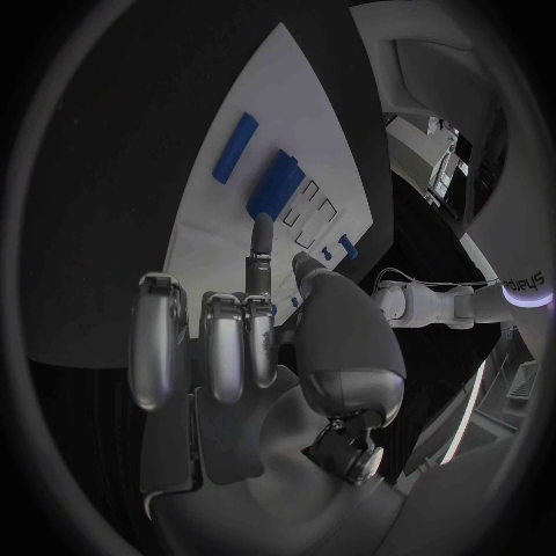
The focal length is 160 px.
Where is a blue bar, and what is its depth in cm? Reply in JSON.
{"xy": [248, 124], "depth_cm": 9.8}
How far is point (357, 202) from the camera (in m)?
0.256
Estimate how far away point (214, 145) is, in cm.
10.8
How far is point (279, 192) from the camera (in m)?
0.136
